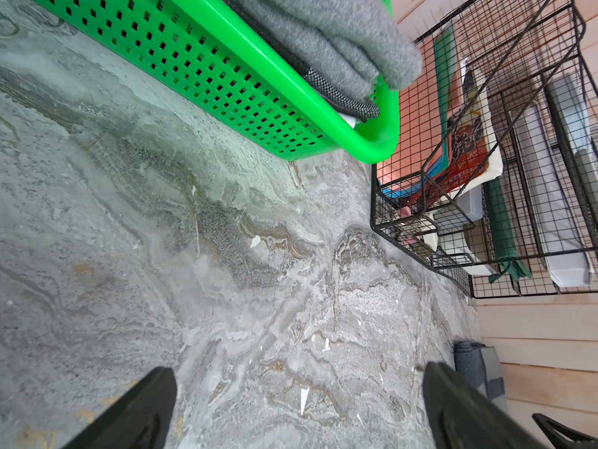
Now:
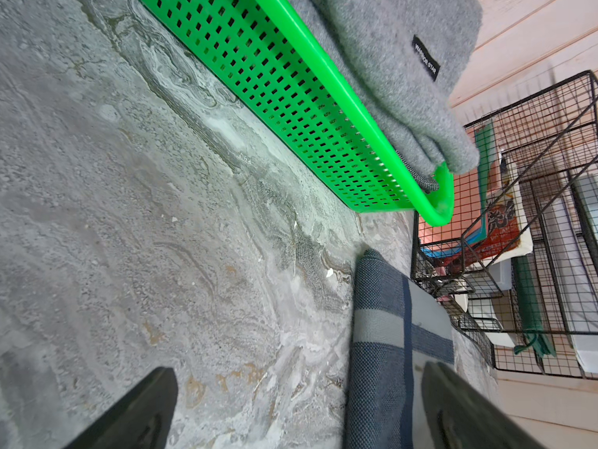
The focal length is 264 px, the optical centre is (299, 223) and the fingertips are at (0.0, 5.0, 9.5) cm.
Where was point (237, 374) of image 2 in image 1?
[113, 401]
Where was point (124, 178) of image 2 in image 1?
out of view
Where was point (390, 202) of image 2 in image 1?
[315, 140]
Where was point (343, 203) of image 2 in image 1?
[269, 152]
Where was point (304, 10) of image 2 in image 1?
out of view
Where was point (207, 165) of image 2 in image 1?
[13, 127]
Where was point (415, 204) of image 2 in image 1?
[337, 139]
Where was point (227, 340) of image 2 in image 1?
[90, 363]
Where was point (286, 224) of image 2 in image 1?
[178, 192]
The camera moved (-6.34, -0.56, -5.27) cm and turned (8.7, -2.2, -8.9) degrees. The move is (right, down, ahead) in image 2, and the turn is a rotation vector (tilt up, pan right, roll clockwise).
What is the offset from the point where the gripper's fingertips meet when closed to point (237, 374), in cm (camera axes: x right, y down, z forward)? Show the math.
Match in image 1: (113, 401)
Lens distortion: small
With the camera's turn undone = (113, 401) rotated by (-8.7, 2.2, 8.9) degrees = (77, 425)
Disparity in x = 77 - 237 = -160 px
Pixels from centre = 77 - 299 = -222 px
Depth = (focal length × move right - pixels from centre × move ahead) / disparity = (264 × (-6.34) - (-222) × (-5.27)) / (-160) = (-1673.76 - 1169.94) / (-160) = -2843.7 / (-160) = 17.8 cm
Right of the camera ≈ -4.2 cm
Down from the camera ≈ 9.5 cm
From the fingertips = (right, down, depth) - fingertips = (-4.2, 9.5, 17.8) - (0.0, 5.0, 9.5) = (-4.2, 4.5, 8.3) cm
Between the fingers? no
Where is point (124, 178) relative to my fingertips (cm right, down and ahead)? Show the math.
Match in image 1: out of view, so can't triangulate
Depth ≈ 15.9 cm
Right of the camera = (x - centre x) × depth / focal length = (124 - 299) × 15.9 / 264 = -10.5 cm
Down from the camera = (y - centre y) × depth / focal length = (178 - 223) × 15.9 / 264 = -2.7 cm
From the fingertips = (right, down, depth) - fingertips = (-10.5, -2.7, 15.9) - (0.0, 5.0, 9.5) = (-10.5, -7.7, 6.4) cm
Between the fingers? no
